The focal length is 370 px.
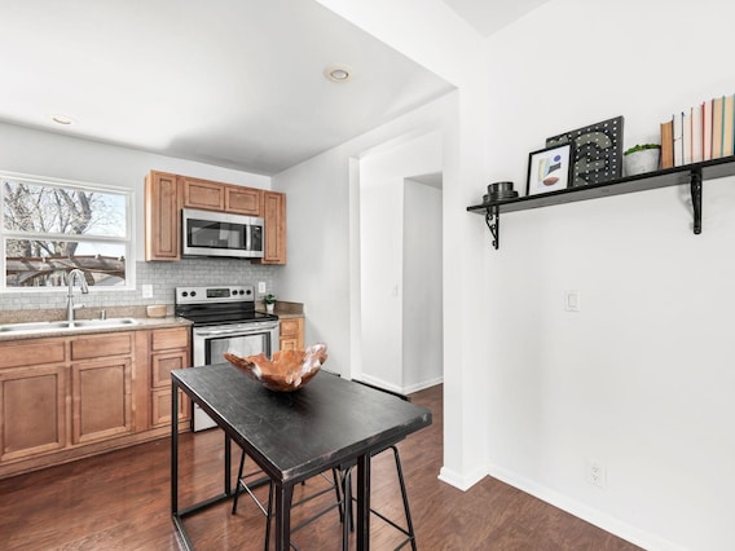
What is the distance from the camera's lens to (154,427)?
2846 mm

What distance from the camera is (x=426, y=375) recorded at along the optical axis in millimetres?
4249

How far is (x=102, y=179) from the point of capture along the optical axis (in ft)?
10.5

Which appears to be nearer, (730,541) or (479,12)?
(730,541)

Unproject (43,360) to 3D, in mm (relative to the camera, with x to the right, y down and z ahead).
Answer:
(-2190, 572, 2373)

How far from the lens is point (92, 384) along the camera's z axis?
101 inches

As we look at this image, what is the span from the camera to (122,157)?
10.8 ft

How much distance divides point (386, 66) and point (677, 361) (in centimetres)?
209

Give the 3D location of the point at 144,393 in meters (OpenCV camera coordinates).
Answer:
(-1.76, 0.93, 2.80)

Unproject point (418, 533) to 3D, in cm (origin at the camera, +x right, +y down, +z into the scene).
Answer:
(25, 129, 184)

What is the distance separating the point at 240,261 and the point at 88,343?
5.67 ft

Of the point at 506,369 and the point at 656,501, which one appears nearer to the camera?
the point at 656,501

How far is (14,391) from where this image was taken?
2.28 metres

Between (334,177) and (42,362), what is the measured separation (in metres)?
2.63

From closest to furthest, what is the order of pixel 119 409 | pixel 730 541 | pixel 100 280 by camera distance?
pixel 730 541, pixel 119 409, pixel 100 280

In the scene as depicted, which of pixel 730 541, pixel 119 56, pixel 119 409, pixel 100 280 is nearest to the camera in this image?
pixel 730 541

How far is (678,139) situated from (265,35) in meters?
1.97

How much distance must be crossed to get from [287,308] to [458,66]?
2.79 metres

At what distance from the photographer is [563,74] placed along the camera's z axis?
2098 mm

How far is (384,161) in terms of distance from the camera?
13.6 ft

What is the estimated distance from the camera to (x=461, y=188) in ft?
7.65

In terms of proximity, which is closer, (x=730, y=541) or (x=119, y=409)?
(x=730, y=541)

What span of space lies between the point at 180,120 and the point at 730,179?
3.30 m
